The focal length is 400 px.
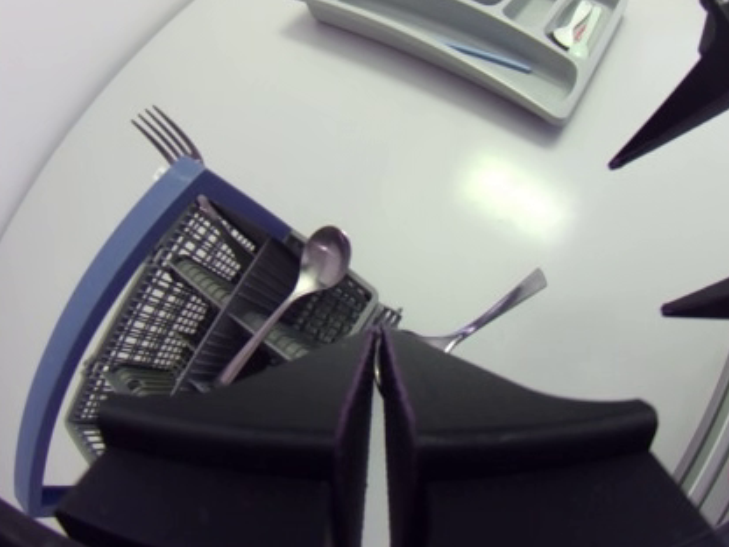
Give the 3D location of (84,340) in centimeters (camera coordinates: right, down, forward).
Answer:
(-11.0, 2.9, 12.8)

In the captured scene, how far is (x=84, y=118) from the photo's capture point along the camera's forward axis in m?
0.481

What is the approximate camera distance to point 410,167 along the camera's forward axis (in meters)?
0.358

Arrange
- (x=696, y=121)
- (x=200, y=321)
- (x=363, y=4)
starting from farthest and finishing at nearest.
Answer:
(x=363, y=4), (x=200, y=321), (x=696, y=121)

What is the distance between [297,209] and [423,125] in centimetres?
14.8

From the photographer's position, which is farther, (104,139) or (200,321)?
(104,139)

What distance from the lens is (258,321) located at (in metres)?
0.245

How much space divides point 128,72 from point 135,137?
159 mm

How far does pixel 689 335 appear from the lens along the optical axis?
10.63 inches

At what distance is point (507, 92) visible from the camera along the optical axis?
32.7cm

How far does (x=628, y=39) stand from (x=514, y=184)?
292 millimetres

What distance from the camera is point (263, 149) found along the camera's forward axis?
0.392 m

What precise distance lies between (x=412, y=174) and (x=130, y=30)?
1.765ft

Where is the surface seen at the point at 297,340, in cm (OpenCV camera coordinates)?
(-4.2, 4.3, 24.4)

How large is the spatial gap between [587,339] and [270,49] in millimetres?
479

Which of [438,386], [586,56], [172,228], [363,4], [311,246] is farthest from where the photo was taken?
[363,4]

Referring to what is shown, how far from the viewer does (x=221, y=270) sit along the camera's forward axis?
319 millimetres

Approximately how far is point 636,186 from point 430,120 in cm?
21.9

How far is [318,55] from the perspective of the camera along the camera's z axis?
0.419 metres

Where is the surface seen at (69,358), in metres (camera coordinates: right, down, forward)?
(-0.117, 0.037, 0.124)

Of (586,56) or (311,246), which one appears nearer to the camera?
(311,246)

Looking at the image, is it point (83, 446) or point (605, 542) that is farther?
point (83, 446)

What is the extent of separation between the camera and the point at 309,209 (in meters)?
0.365
